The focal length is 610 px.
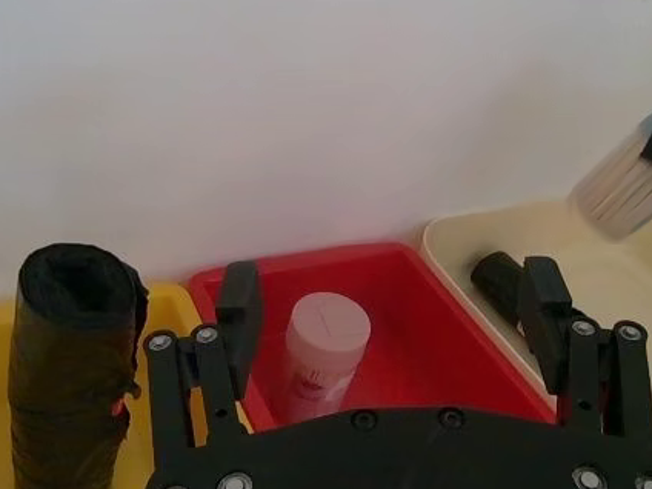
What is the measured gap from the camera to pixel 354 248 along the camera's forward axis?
477 mm

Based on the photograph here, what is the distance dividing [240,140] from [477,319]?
0.205 metres

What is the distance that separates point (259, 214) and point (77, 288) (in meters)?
0.167

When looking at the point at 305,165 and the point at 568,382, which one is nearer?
the point at 568,382

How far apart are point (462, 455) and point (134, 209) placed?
0.280 metres

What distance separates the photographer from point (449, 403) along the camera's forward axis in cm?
45.3

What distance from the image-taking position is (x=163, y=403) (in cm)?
14.1

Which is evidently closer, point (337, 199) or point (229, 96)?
point (229, 96)

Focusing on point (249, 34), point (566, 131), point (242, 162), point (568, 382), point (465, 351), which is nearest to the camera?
point (568, 382)

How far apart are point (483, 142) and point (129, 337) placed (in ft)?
1.099

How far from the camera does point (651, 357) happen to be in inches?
22.45

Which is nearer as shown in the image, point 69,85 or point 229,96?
point 69,85

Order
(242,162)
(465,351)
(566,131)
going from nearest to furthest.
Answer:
(242,162), (465,351), (566,131)

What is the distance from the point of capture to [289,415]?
1.326ft

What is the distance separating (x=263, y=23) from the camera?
31.9 centimetres

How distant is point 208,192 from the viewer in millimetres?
370

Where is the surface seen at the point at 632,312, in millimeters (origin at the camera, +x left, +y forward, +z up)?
(-328, 623, -73)

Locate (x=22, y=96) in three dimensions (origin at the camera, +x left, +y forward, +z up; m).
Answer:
(0.135, 0.278, 0.066)

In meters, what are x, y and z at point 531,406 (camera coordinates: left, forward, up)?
(-0.134, 0.388, -0.106)

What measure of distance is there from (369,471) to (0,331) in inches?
11.68

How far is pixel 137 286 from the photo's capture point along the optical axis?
258 mm

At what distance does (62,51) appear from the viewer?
0.903 feet

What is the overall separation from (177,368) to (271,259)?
0.291 metres
